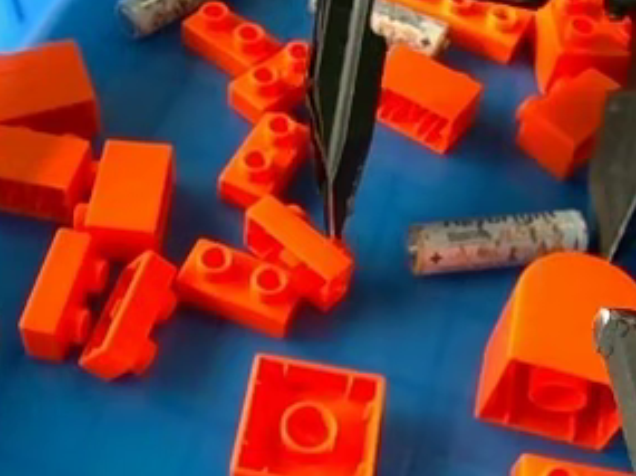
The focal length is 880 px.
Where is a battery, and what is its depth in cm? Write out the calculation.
Location: (500, 242)
Edges: (409, 251), (587, 232)
Apparent size = sqrt((587 - 409)^2 + (251 - 232)^2) = 179 px
Physical size ≈ 4.6 cm
Distance = focal length * physical size / apparent size = 880 * 4.6 / 179 = 22.6 cm
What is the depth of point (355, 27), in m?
0.211
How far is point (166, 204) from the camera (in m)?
0.233
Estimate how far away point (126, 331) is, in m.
0.204
